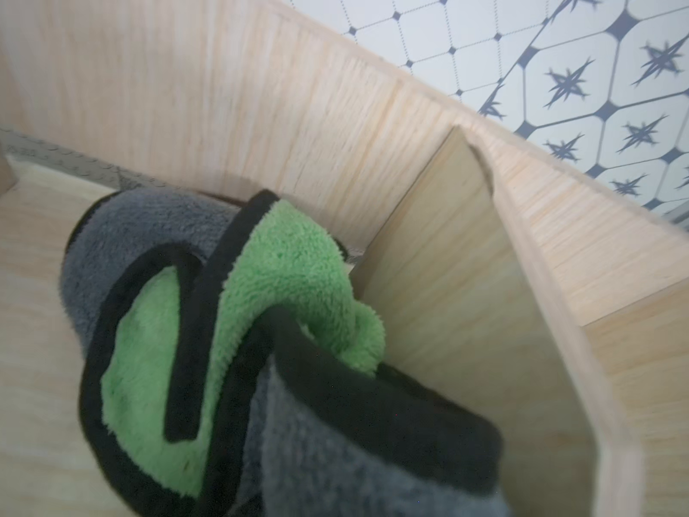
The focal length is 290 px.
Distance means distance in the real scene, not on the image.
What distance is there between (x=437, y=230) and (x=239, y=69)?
0.305 feet

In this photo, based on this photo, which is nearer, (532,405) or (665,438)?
(532,405)

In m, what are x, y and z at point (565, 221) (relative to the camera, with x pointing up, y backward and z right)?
(0.019, -0.160, 0.118)

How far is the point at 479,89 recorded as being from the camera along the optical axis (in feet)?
1.100

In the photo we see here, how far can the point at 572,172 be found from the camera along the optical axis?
0.141m

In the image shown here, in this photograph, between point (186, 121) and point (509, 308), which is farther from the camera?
point (186, 121)

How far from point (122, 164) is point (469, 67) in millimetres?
342

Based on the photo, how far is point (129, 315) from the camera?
89mm

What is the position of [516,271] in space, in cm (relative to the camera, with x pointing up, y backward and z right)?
(-0.3, -7.4, 4.3)

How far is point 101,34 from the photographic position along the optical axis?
3.77 inches

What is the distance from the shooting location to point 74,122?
11.7 cm

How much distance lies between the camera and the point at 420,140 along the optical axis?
12.6 centimetres

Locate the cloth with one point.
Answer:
(281, 287)

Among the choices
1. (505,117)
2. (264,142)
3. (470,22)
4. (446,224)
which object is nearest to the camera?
(446,224)

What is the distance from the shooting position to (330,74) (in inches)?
4.24

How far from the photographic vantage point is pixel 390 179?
0.140 meters

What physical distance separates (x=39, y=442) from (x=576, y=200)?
24.2 cm

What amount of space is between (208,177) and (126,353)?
0.083m

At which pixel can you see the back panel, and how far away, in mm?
(237,102), 114 mm
